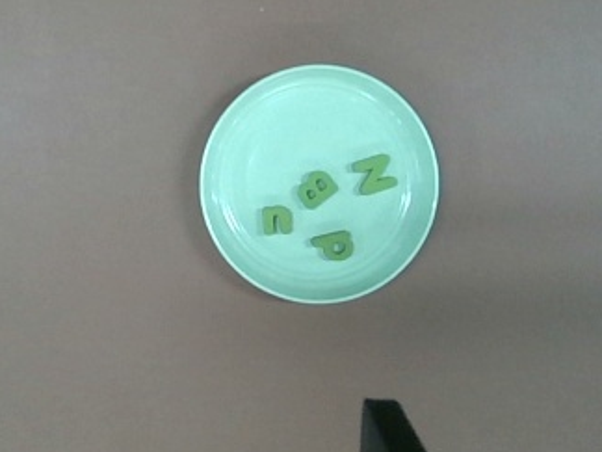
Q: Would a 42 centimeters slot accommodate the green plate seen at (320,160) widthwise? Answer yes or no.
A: Yes.
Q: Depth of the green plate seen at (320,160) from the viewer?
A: 622 millimeters.
